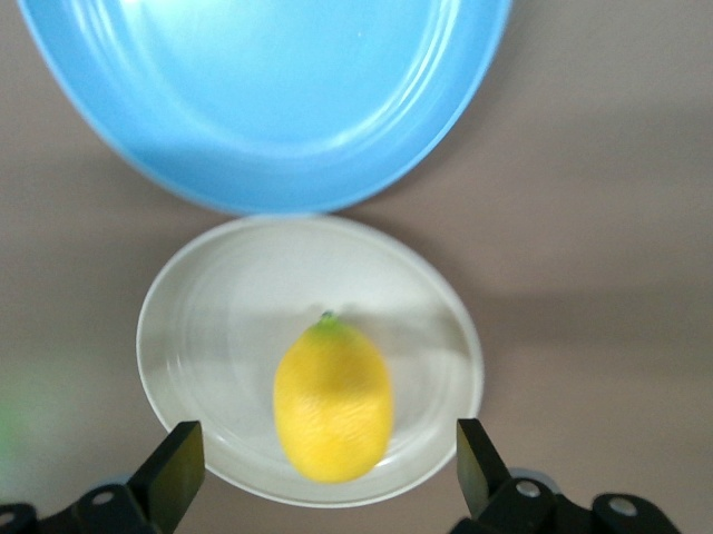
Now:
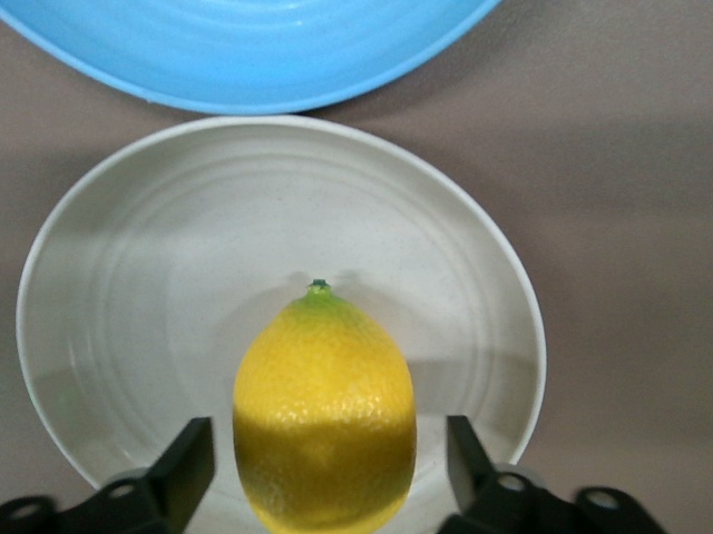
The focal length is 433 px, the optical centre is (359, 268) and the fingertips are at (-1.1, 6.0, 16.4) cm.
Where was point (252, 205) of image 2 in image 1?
[284, 263]
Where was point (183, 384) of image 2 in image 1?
[238, 377]
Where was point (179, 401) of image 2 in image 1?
[235, 388]
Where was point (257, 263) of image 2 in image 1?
[288, 298]
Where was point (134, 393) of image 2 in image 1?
[205, 383]
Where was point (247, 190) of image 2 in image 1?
[280, 255]
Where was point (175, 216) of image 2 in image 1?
[233, 269]
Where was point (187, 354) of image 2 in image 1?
[241, 357]
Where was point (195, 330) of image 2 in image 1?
[246, 341]
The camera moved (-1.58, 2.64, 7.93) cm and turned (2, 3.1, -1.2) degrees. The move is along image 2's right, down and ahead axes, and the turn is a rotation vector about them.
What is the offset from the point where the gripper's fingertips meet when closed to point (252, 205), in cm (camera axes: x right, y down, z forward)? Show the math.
Same point in image 1: (284, 263)
Lens distortion: small
Corrected for the turn = (284, 263) rotated by (-2, -3.1, 1.2) degrees = (260, 276)
Parallax in y = 276 - 205 = 71 px
Pixels from centre = 276 - 268 = 8 px
Depth = (focal length * move down - pixels from centre * move ahead) / parallax = (433 * 2.64 - 8 * 7.93) / 71 = (1143.12 - 63.44) / 71 = 1079.68 / 71 = 15.2 cm
Right of the camera = (x - centre x) * depth / focal length = (252 - 359) * 15.2 / 433 = -3.8 cm
Down from the camera = (y - centre y) * depth / focal length = (205 - 268) * 15.2 / 433 = -2.2 cm
Offset = (right, down, depth) - fingertips = (-3.8, -2.2, 15.2) - (-1.1, 6.0, 16.4) = (-2.7, -8.2, -1.2) cm
Would the fingertips close on that exact spot? no
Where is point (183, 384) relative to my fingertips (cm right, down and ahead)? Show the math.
Same point in image 1: (238, 377)
Lens distortion: small
Corrected for the turn = (238, 377) rotated by (-2, -3.1, 1.2) degrees = (209, 392)
Parallax in x = 209 - 183 = 26 px
Pixels from centre = 209 - 359 = -150 px
Depth = (focal length * move right - pixels from centre * move ahead) / parallax = (433 * (-1.58) - (-150) * 7.93) / 26 = (-684.14 - (-1189.5)) / 26 = 505.36 / 26 = 19.4 cm
Right of the camera = (x - centre x) * depth / focal length = (183 - 359) * 19.4 / 433 = -7.9 cm
Down from the camera = (y - centre y) * depth / focal length = (384 - 268) * 19.4 / 433 = 5.2 cm
Offset = (right, down, depth) - fingertips = (-7.9, 5.2, 19.4) - (-1.1, 6.0, 16.4) = (-6.8, -0.8, 3.0) cm
Would the fingertips close on that exact spot? no
